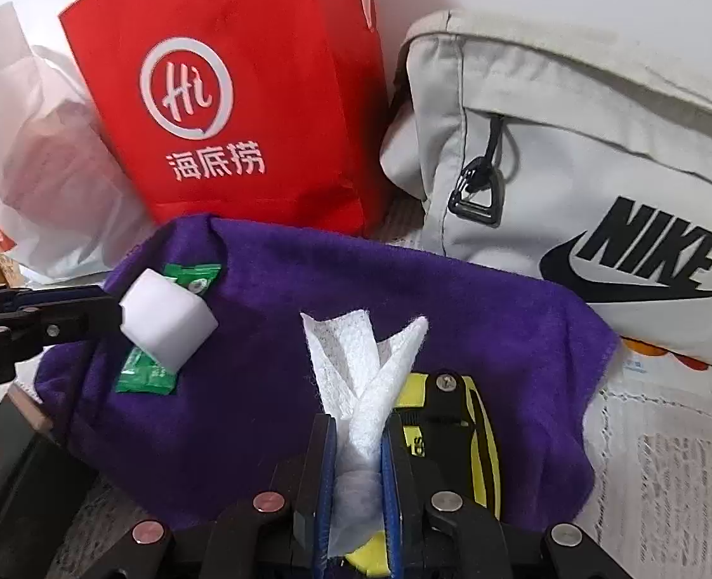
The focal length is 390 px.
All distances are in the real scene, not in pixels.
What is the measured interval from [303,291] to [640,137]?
24.6cm

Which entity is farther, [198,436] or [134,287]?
[134,287]

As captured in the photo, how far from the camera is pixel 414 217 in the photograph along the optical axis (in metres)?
0.34

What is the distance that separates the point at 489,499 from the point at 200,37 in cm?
30.9

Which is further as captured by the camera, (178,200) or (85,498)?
(178,200)

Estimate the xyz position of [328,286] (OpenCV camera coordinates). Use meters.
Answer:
(-0.020, -0.003, 0.283)

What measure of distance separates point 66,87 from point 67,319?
358mm

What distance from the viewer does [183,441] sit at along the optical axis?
0.698 feet

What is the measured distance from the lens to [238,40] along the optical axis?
20.7cm

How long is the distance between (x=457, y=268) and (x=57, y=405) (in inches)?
11.09

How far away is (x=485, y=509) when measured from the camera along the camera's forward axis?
0.223ft

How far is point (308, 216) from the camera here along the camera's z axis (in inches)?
11.80

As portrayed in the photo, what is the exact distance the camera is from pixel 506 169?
20.2cm

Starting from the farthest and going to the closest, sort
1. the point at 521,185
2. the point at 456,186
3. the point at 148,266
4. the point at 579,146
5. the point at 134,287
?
1. the point at 148,266
2. the point at 134,287
3. the point at 456,186
4. the point at 521,185
5. the point at 579,146

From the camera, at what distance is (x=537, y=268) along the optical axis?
0.22 m

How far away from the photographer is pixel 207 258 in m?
0.32

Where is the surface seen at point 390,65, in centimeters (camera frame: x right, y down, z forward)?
(2.9, -19.4, 29.7)

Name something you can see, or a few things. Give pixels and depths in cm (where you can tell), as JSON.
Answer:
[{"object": "purple towel", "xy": [451, 314], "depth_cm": 24.0}, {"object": "grey pouch", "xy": [622, 174], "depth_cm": 16.6}, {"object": "white bag", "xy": [19, 149]}, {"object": "red bag", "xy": [248, 105], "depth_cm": 24.1}, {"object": "table cover", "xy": [698, 498]}, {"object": "green sachet", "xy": [146, 371], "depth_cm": 24.9}]
